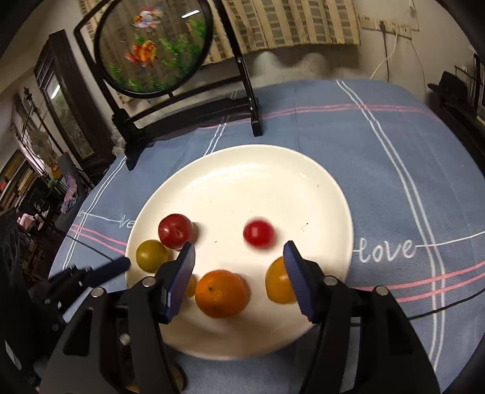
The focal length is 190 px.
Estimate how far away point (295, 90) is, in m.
0.402
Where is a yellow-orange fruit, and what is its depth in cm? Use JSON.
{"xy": [279, 285], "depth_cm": 12.6}
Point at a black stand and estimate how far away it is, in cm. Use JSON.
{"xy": [202, 113], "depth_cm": 38.4}
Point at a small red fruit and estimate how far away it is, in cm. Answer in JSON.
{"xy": [258, 233], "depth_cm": 16.6}
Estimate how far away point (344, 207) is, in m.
0.149
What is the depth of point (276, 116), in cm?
34.8
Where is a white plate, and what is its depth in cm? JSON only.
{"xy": [303, 170], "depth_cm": 20.5}
